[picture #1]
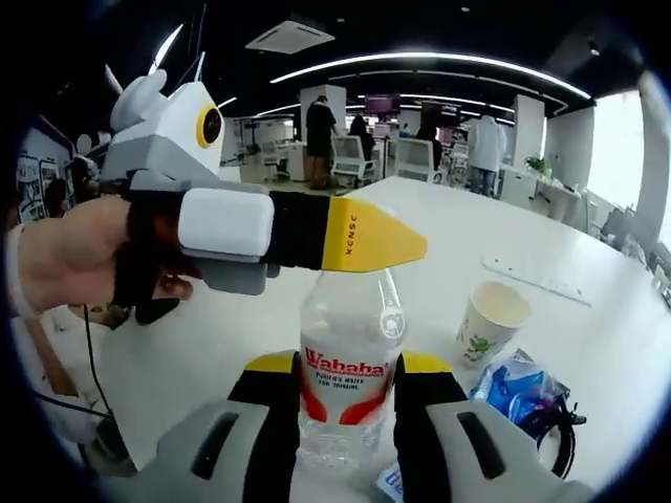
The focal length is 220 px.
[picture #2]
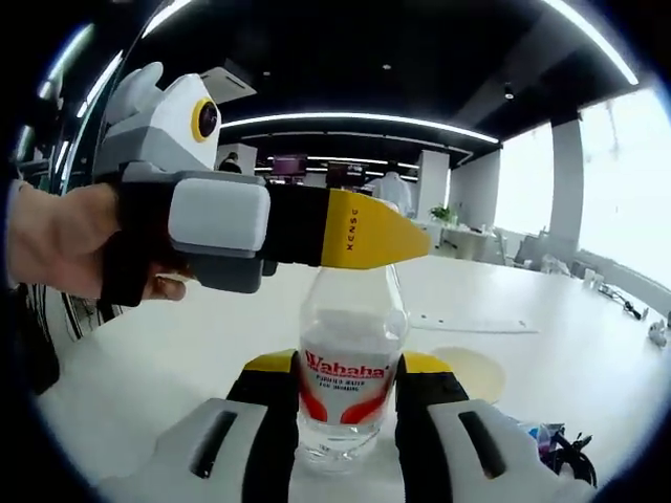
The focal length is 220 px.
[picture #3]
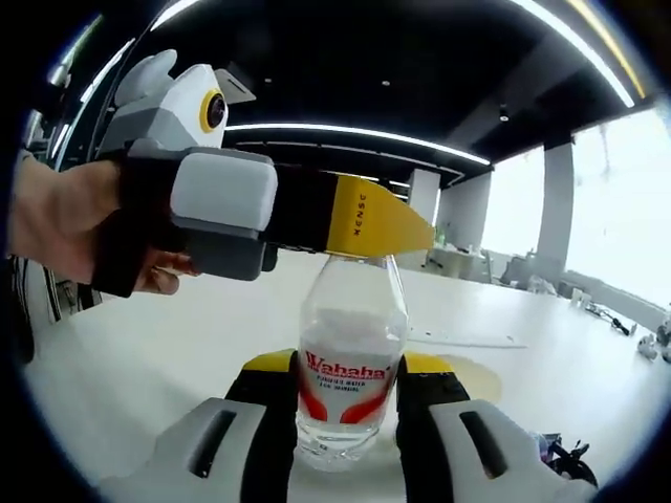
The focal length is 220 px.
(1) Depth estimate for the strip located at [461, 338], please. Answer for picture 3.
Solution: Roughly 0.34 m
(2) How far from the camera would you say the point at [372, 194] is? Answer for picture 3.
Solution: Roughly 0.07 m
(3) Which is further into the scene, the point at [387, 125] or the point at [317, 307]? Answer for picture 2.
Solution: The point at [387, 125]
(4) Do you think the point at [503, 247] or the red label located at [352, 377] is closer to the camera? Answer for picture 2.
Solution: The red label located at [352, 377]
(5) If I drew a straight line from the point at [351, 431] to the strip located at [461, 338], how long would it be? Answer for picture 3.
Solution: Roughly 0.34 m
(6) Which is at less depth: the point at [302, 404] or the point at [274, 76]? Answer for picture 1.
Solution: The point at [302, 404]
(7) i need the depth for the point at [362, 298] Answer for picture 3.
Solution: Roughly 0.08 m
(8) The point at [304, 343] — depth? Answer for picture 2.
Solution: Roughly 0.09 m
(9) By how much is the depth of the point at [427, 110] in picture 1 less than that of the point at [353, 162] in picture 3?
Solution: 2.99 m
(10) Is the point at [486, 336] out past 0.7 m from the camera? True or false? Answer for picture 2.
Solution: False
